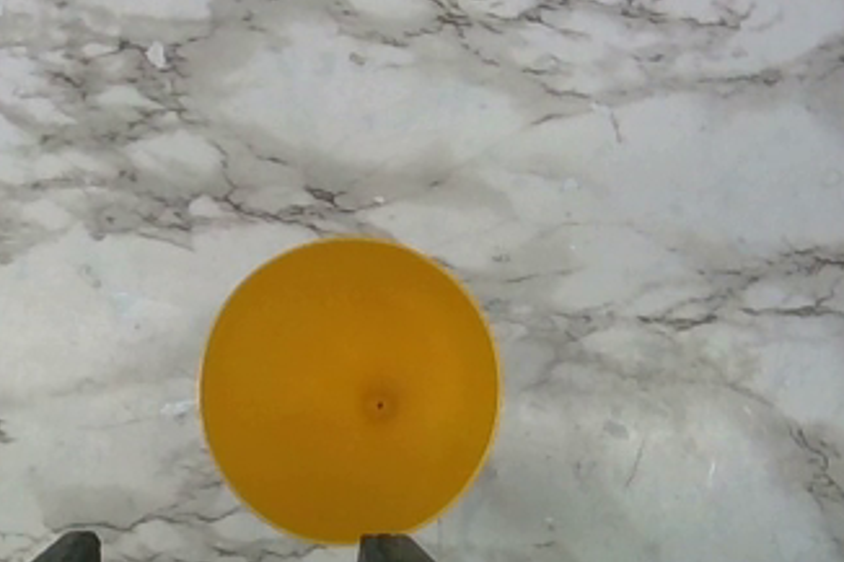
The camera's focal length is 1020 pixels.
Q: Does the yellow bowl have a width larger than 5.3 cm? Reply YES or NO.
A: YES
